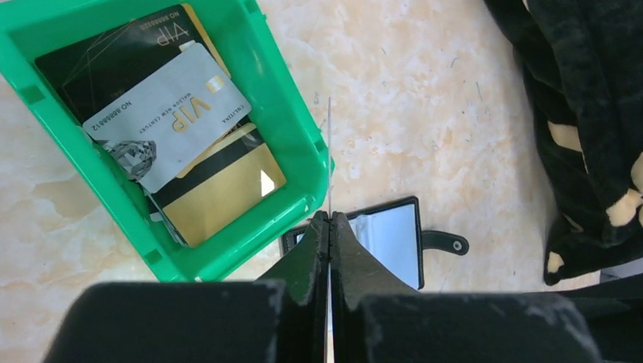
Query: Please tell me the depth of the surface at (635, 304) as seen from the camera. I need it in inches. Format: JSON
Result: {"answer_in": 10.1}
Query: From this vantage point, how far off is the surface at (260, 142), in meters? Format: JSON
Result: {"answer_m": 0.267}
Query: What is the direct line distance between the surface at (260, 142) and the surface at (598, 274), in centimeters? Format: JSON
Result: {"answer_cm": 70.4}
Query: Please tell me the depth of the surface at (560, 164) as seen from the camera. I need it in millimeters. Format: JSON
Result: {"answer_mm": 467}
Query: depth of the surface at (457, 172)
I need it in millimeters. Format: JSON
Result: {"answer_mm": 410}
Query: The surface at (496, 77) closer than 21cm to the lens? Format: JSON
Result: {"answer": false}
